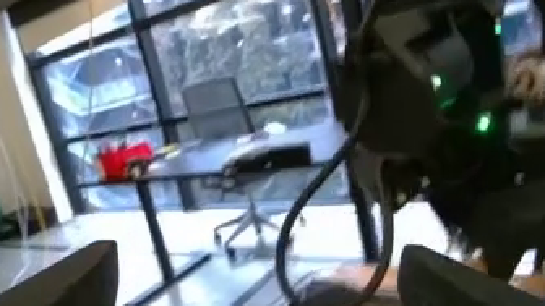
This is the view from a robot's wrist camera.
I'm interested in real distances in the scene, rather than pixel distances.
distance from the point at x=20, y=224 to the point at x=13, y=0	2.21 m
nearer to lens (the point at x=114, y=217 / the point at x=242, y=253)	The point at x=242, y=253
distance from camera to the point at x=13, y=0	4.77 m
